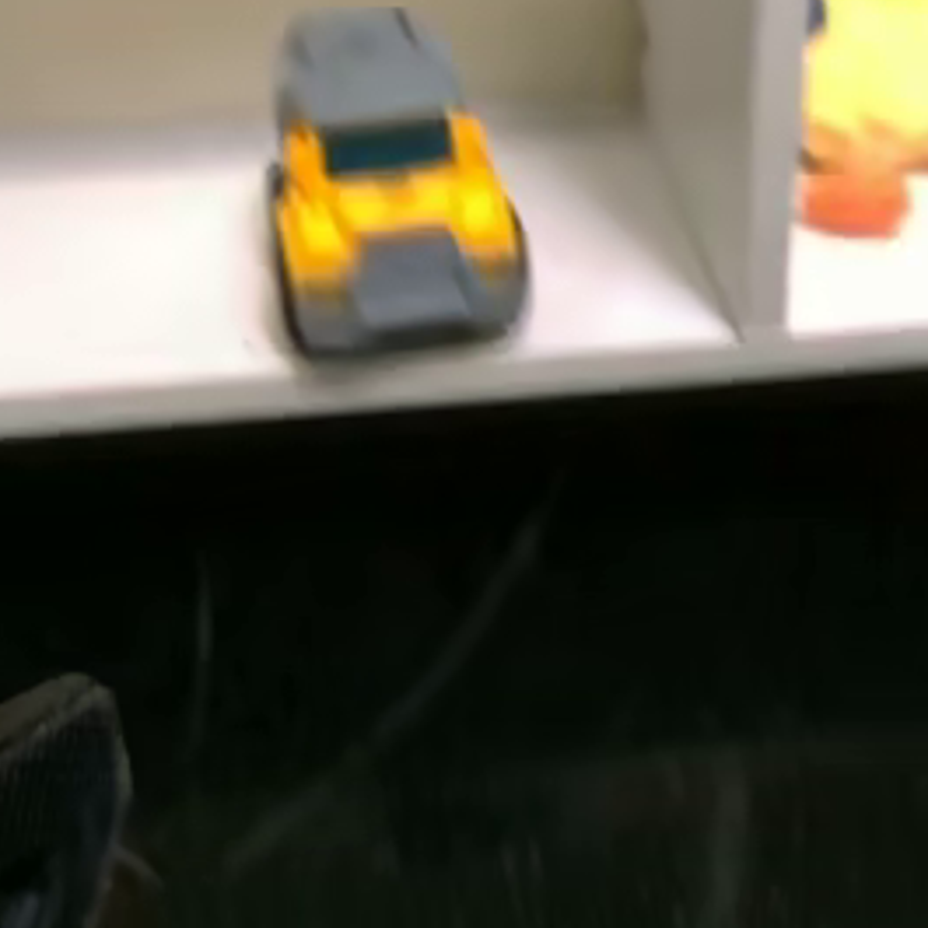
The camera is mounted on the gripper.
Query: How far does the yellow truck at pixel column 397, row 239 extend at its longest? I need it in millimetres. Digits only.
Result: 87
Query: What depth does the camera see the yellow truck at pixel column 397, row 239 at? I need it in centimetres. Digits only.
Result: 26.8
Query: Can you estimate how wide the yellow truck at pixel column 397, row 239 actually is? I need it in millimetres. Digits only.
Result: 53
